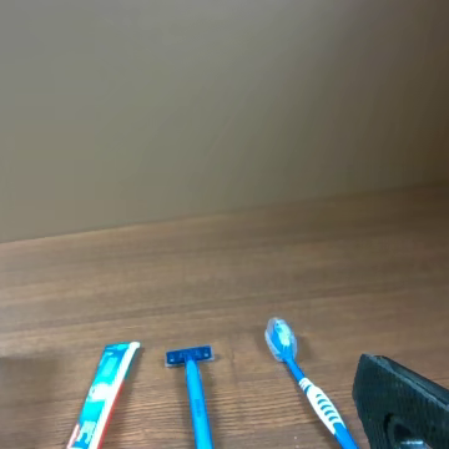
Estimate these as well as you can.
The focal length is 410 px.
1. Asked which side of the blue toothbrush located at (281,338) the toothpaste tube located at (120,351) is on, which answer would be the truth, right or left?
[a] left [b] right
[a]
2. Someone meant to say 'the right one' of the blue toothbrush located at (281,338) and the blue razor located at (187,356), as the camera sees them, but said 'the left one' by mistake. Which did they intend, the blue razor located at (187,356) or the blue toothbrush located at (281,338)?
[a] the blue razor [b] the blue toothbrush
[b]
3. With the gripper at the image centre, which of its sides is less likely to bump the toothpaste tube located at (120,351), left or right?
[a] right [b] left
[a]
